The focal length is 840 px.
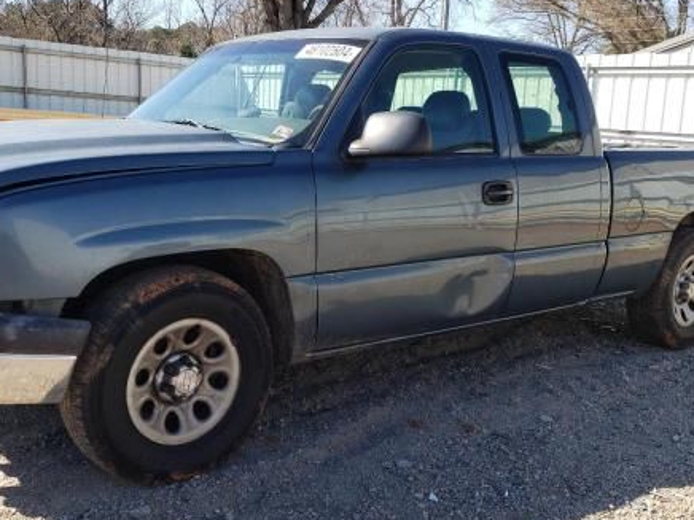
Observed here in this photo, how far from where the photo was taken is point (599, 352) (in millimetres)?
5729

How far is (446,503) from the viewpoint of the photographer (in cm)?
349

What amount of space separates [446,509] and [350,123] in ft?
5.65

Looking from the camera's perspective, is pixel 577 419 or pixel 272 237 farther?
pixel 577 419

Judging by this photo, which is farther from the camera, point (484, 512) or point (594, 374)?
point (594, 374)

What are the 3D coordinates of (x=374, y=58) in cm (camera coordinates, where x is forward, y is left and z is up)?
(398, -13, 96)

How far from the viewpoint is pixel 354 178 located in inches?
148

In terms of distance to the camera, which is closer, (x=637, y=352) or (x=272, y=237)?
(x=272, y=237)

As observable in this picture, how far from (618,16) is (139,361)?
168ft

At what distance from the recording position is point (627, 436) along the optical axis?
4.36m

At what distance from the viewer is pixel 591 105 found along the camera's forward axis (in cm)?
512

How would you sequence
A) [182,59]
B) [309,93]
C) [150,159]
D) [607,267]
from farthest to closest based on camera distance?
1. [182,59]
2. [607,267]
3. [309,93]
4. [150,159]

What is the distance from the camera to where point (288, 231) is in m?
3.54

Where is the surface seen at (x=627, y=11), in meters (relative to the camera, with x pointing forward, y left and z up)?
(49.58, -16.21, 14.38)

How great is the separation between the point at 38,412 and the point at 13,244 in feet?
4.76

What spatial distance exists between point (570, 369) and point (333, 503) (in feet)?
7.85

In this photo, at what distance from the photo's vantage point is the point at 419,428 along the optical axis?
4191 mm

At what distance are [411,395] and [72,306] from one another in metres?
2.11

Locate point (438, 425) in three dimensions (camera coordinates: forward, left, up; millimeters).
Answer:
(4252, -458, -832)

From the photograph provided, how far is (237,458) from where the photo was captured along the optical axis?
12.1 feet

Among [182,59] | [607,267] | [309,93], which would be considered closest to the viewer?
[309,93]

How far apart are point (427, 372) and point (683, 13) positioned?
50.6m

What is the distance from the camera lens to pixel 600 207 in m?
5.00
